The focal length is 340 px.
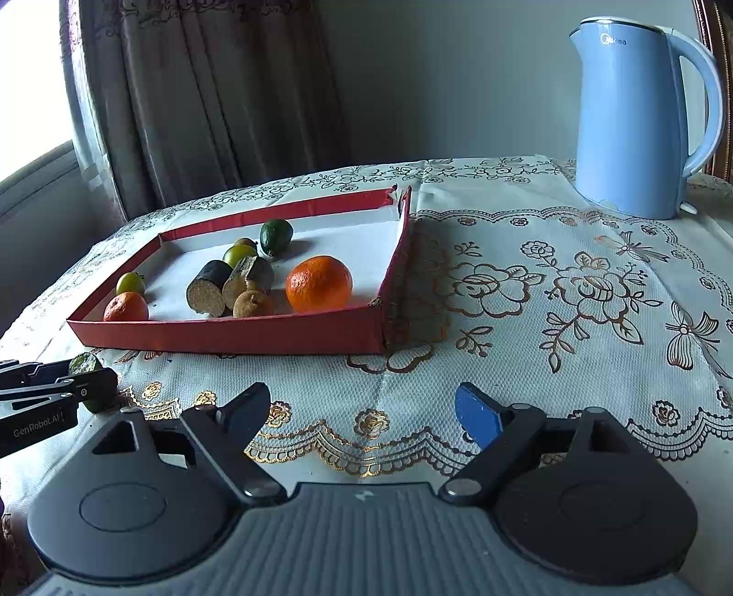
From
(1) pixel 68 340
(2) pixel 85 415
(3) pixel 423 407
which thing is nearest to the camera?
(3) pixel 423 407

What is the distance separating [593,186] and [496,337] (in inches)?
11.00

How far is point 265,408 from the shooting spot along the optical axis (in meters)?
0.121

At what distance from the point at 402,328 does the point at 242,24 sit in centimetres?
113.2

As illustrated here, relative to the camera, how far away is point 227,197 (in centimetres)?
56.7

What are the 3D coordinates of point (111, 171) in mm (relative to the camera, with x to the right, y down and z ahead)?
(-610, -324, 620)

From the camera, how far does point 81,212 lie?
68.8 cm

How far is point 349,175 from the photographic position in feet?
1.694

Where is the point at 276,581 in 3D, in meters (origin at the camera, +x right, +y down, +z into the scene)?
(-0.012, 0.038, 0.035)

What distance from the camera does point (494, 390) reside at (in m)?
0.160

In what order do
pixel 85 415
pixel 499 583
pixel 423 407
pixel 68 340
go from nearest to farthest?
1. pixel 499 583
2. pixel 423 407
3. pixel 85 415
4. pixel 68 340

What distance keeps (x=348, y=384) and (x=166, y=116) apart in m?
0.872

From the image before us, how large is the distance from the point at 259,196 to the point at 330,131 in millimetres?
819

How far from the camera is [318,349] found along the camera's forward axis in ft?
0.645

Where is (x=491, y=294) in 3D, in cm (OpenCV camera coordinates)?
(8.6, -0.7, 21.9)

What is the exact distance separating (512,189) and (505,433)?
0.369 metres

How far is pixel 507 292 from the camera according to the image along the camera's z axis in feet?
0.714

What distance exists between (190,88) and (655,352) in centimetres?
104.3

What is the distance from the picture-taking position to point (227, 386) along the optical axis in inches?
7.63

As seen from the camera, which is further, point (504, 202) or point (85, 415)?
point (504, 202)

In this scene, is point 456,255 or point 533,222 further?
point 533,222

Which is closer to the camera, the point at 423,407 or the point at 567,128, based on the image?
the point at 423,407

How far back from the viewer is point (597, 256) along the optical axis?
0.769 ft
